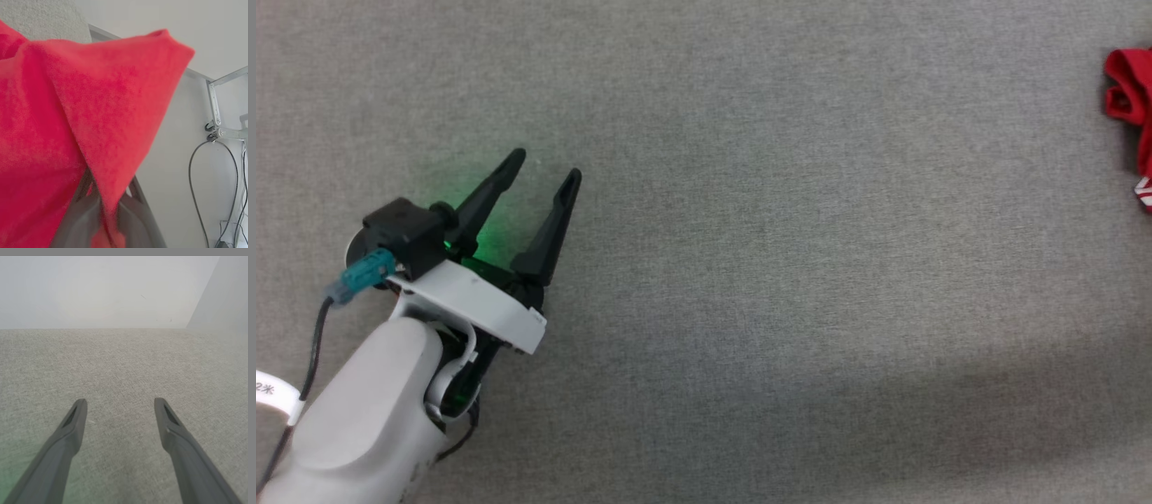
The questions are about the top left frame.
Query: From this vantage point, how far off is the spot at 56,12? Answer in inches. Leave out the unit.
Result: 11.5
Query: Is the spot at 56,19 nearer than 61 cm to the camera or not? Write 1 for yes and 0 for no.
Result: 1
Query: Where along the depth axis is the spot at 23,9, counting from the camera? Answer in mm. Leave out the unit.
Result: 242
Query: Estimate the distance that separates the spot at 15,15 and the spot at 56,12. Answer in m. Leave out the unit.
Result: 0.076
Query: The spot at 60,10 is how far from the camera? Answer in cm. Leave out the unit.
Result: 30.1
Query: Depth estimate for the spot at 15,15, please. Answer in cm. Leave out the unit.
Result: 23.0
